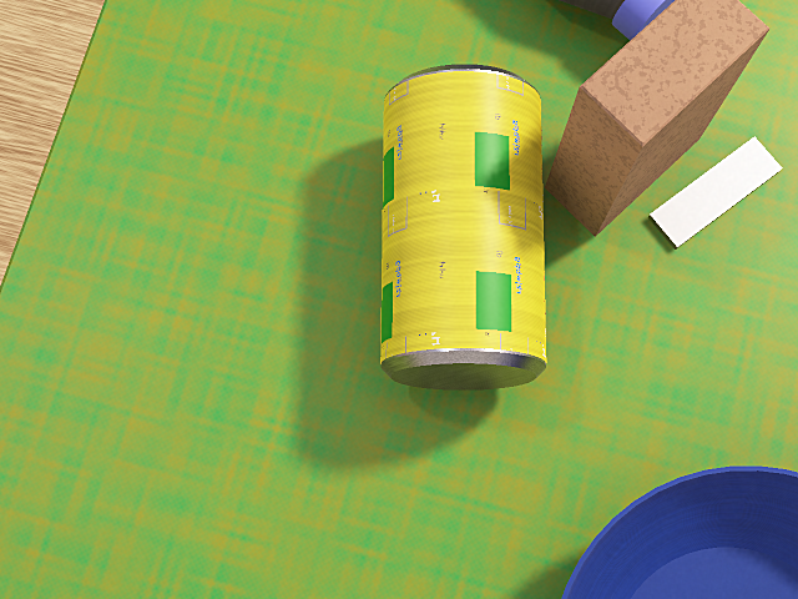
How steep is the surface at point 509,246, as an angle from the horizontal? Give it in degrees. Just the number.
30

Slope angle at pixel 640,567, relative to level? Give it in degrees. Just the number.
44

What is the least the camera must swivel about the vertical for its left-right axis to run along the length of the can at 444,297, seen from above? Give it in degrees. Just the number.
89

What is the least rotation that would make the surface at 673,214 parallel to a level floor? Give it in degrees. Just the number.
0

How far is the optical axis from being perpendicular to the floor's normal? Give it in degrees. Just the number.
76

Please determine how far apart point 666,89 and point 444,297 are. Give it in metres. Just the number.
0.11

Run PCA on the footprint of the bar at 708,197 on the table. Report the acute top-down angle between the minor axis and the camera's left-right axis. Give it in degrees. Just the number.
53

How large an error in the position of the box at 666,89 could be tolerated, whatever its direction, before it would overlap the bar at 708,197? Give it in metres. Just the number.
0.01

